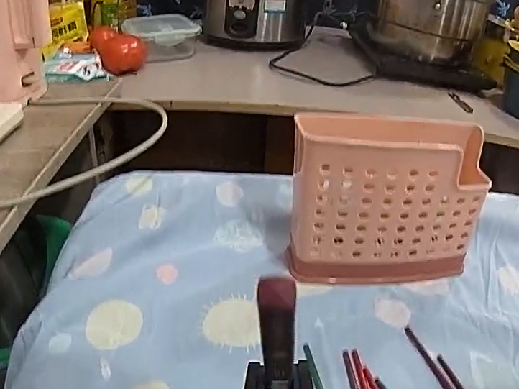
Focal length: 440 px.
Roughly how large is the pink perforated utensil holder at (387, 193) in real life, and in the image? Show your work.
True span: about 15.9 cm
Edge pixels: (387, 282), (394, 118)
Span in pixels = sqrt((394 - 387)^2 + (282 - 118)^2) = 164 px
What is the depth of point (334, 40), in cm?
107.0
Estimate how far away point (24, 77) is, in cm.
54.0
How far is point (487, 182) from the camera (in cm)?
39.0
